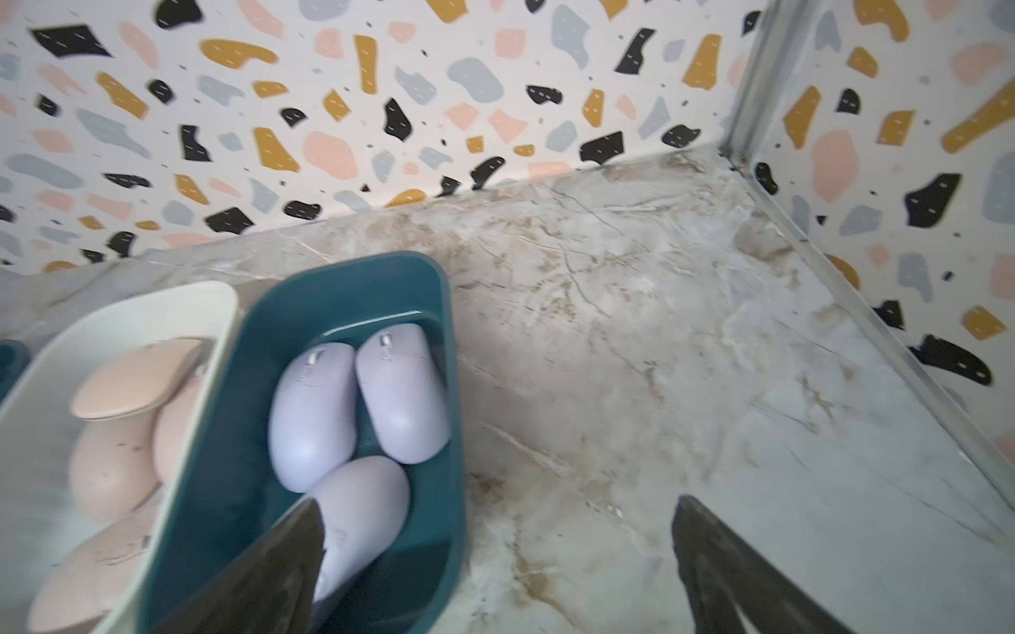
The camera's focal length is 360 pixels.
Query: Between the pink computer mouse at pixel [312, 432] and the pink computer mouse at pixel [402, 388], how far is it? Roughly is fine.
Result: approximately 3 inches
